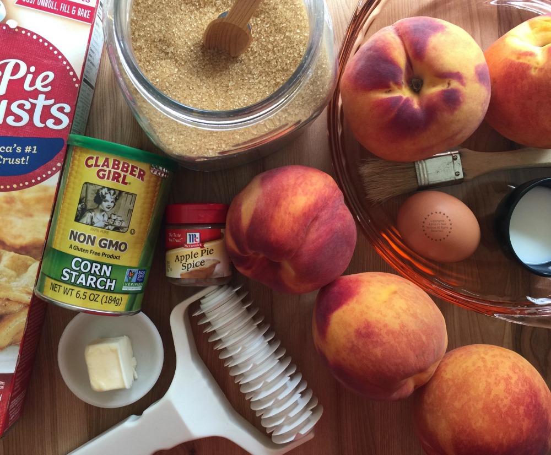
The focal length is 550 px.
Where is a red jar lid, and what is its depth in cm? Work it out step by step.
Pixel: (196, 213)
Edges: (165, 214), (227, 212)
Apparent span = √((227 − 165)² + (214 − 212)²) = 62 px
Real span ≈ 3.9 cm
Depth = focal length × real span / apparent span = 550 × 3.9 / 62 = 34.6 cm
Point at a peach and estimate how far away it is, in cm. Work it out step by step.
Pixel: (415, 88)
Edges: (351, 130), (480, 48)
Apparent span = √((480 − 351)² + (130 − 48)²) = 153 px
Real span ≈ 9.0 cm
Depth = focal length × real span / apparent span = 550 × 9.0 / 153 = 32.4 cm
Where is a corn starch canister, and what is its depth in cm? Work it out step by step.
Pixel: (104, 227)
Edges: (82, 310), (125, 146)
Apparent span = √((125 − 82)² + (310 − 146)²) = 170 px
Real span ≈ 10.2 cm
Depth = focal length × real span / apparent span = 550 × 10.2 / 170 = 33.0 cm
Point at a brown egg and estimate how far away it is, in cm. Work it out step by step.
Pixel: (438, 226)
Edges: (399, 209), (477, 245)
Apparent span = √((477 − 399)² + (245 − 209)²) = 86 px
Real span ≈ 5.6 cm
Depth = focal length × real span / apparent span = 550 × 5.6 / 86 = 35.8 cm
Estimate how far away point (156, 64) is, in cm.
30.5
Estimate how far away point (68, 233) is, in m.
0.33
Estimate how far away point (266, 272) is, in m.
0.35
